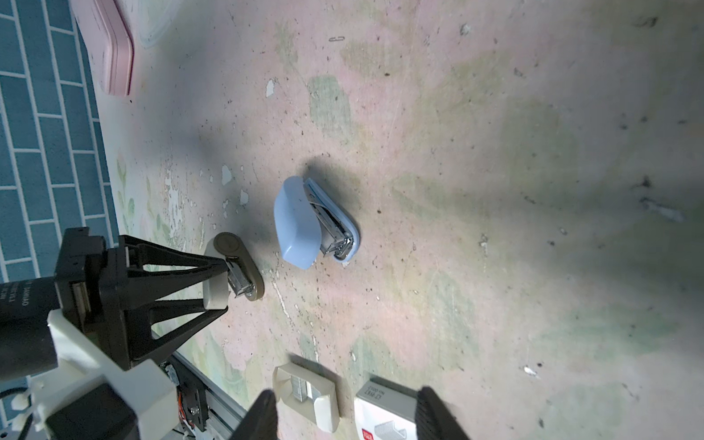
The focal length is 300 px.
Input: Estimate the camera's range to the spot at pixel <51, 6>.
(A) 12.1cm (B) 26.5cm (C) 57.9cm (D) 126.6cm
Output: C
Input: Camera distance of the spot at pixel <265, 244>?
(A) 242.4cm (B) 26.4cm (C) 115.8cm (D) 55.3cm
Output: B
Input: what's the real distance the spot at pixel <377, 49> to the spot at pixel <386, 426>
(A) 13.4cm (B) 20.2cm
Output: B
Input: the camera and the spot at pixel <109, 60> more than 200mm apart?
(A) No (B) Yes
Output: B
